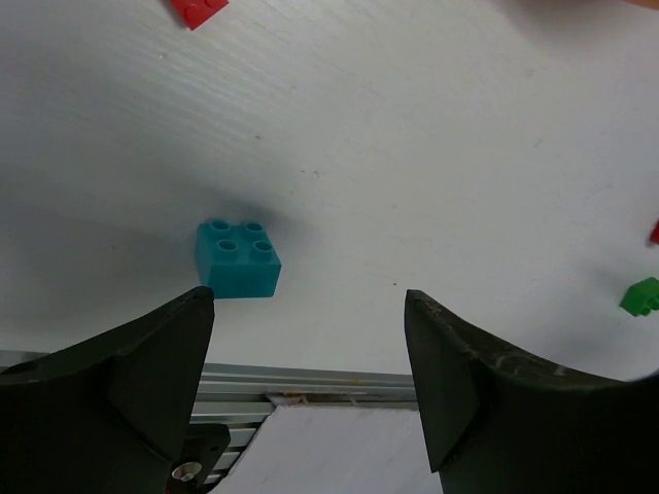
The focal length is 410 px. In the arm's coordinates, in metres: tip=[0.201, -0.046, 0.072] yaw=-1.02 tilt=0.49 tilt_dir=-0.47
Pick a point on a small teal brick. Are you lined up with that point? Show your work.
Small teal brick: at (237, 259)
Going straight down, the gripper lands at: (263, 224)
Gap right in the picture ~ -0.018 m
Gap up in the picture ~ -0.002 m
Picture right, in the arm's axes = (cos(yaw), sin(yaw)) = (cos(-1.02), sin(-1.02)) = (0.523, -0.852)
Picture up, in the arm's axes = (-sin(yaw), cos(yaw)) = (0.852, 0.523)
Move = gap right * picture right + gap up * picture up = -0.018 * (0.523, -0.852) + (-0.002) * (0.852, 0.523) = (-0.011, 0.014) m
Goal = tip + move = (0.201, -0.046) + (-0.011, 0.014) = (0.190, -0.032) m
Length of the move = sqrt((-0.011)**2 + 0.014**2) = 0.018 m
Lined up (within 0.02 m)? 0.018 < 0.02, so yes
